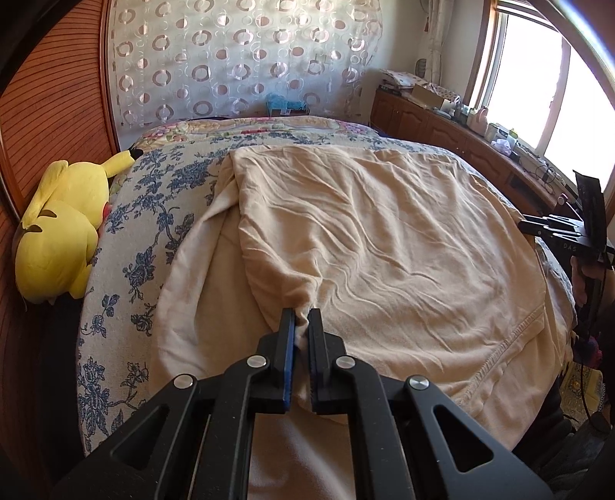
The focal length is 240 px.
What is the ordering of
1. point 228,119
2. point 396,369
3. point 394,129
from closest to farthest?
point 396,369, point 228,119, point 394,129

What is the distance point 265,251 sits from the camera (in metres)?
0.147

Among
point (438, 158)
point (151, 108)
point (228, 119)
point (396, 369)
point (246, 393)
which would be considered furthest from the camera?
point (151, 108)

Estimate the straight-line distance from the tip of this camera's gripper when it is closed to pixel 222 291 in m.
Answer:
0.053

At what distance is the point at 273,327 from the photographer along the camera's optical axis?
0.125 m

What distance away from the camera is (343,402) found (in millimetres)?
66

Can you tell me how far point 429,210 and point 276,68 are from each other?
1.897m

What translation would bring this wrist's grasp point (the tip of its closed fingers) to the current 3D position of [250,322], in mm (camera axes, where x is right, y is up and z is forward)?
(-29, -2, 1)

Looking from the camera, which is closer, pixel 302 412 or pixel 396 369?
pixel 302 412

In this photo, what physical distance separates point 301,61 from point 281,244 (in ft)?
6.589

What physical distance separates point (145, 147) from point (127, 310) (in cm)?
100.0

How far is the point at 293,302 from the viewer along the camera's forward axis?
12.3 centimetres

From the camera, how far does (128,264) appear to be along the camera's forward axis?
0.148 metres

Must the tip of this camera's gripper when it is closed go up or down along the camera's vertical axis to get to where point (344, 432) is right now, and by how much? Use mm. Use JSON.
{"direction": "down", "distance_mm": 51}

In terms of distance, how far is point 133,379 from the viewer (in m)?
0.098

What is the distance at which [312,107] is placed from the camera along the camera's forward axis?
1.726 metres

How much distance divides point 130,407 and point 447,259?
26.6cm

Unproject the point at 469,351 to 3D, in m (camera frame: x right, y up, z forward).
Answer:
(0.125, -0.069, 0.135)

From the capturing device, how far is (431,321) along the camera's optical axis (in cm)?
14.7

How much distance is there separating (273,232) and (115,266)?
0.429 feet

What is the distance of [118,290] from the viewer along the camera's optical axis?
0.433ft

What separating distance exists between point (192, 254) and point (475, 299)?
0.232 meters

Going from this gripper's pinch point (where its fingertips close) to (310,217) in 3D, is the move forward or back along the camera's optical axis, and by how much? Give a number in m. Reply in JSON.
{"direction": "forward", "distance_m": 0.053}

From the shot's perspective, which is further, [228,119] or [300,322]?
[228,119]

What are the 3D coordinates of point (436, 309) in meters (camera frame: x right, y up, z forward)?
(0.099, -0.038, 0.153)

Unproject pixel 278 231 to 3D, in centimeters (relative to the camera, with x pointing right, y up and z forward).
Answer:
(-1.8, 2.0, 17.1)

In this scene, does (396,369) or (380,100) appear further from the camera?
(380,100)
